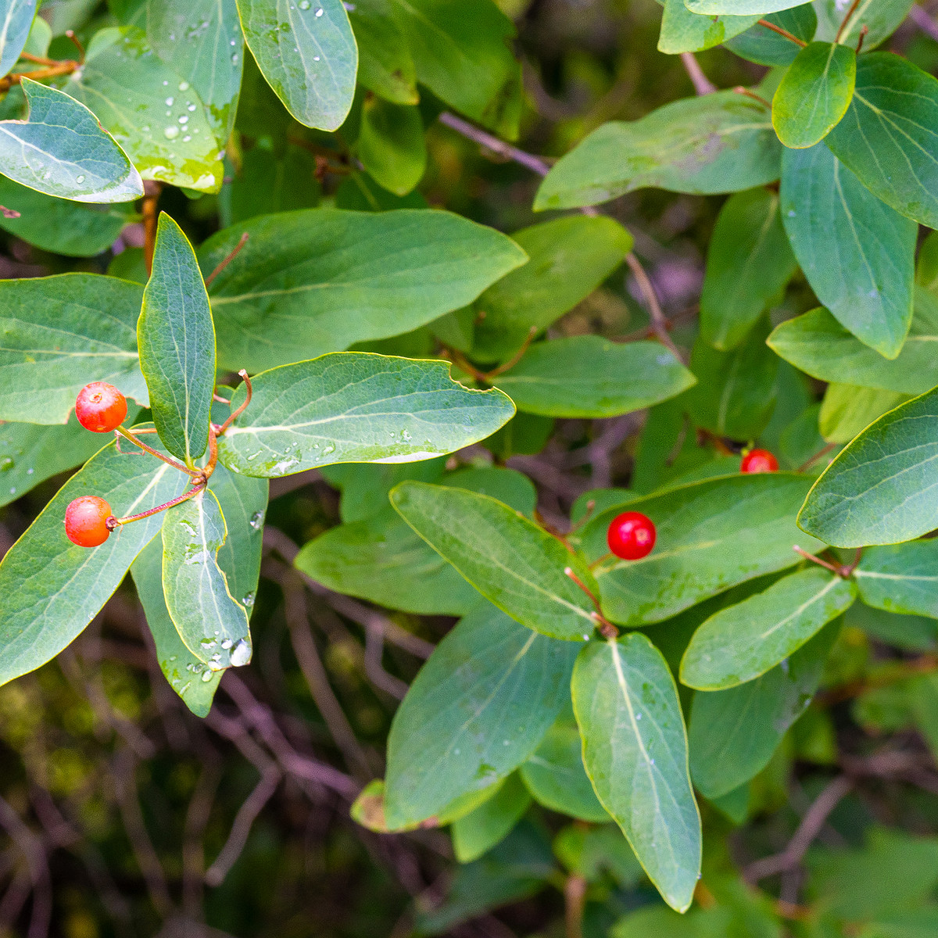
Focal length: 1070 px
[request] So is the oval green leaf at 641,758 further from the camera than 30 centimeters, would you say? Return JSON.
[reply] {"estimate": false}
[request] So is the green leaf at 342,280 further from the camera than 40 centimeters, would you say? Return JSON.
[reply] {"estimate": false}
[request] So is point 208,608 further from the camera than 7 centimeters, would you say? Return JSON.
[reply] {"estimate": true}
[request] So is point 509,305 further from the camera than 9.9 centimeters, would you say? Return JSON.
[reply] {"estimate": true}
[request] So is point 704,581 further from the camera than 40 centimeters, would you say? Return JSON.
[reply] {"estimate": false}
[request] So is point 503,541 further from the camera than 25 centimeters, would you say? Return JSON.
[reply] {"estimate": false}
